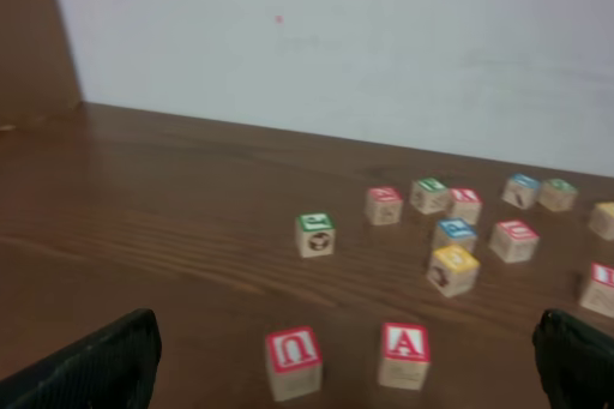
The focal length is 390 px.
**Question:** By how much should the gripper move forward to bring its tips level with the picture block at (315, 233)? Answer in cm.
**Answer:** 23.8 centimeters

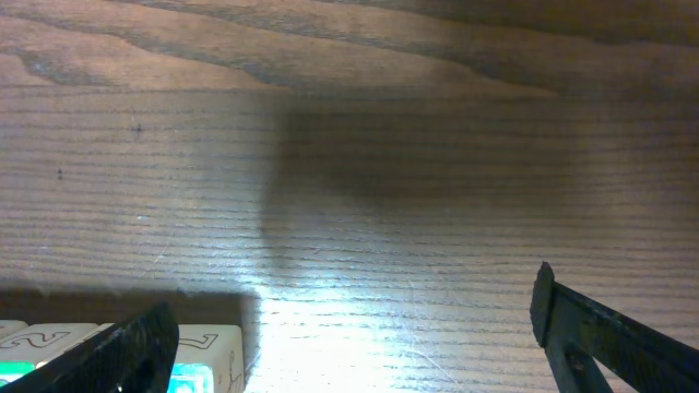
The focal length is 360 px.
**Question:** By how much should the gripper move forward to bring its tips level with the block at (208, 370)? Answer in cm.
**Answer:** 1.0 centimeters

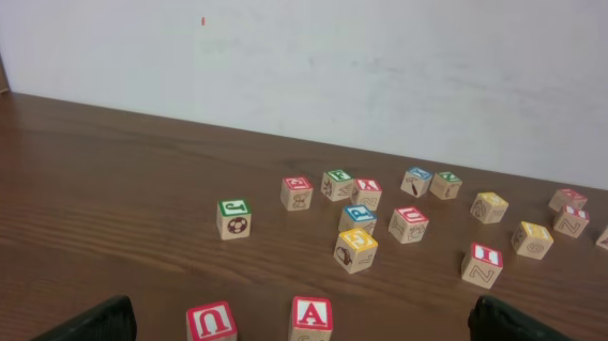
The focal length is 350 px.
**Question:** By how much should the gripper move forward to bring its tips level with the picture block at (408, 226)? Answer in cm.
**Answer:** 26.4 centimeters

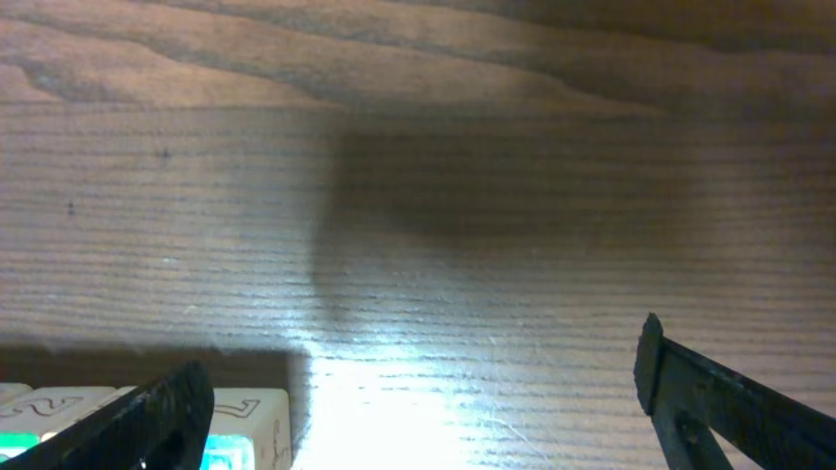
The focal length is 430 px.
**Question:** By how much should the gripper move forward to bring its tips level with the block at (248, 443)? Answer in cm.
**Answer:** 1.0 centimeters

